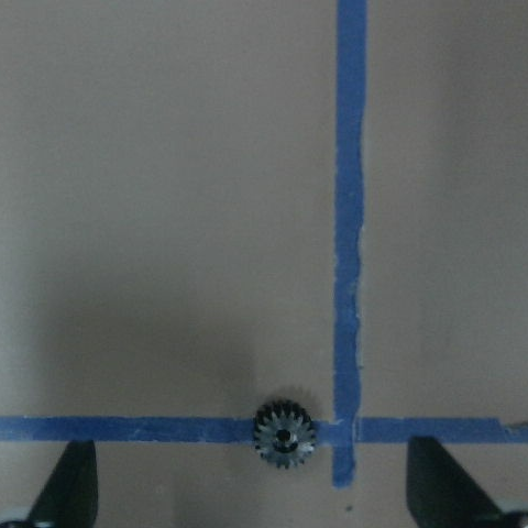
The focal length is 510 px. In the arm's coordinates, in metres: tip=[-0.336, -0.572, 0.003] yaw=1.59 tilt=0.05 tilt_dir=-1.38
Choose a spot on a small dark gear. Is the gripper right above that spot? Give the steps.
Small dark gear: pixel (285, 433)
Spot straight below the gripper: (246, 424)
Gap right in the image ≈ 0.013 m
Gap up in the image ≈ -0.002 m
Image right, in the arm's axes = (cos(yaw), sin(yaw)) = (cos(1.59), sin(1.59)) = (-0.019, 1.000)
Image up, in the arm's axes = (-sin(yaw), cos(yaw)) = (-1.000, -0.019)
Move = gap right · image right + gap up · image up = 0.013 · (-0.019, 1.000) + (-0.002) · (-1.000, -0.019) = (0.002, 0.013) m
Goal = tip + move = (-0.336, -0.572) + (0.002, 0.013) = (-0.334, -0.559) m
Length of the move = √(0.002² + 0.013²) = 0.013 m
Lined up (within 0.02 m)? 0.013 < 0.02, so yes
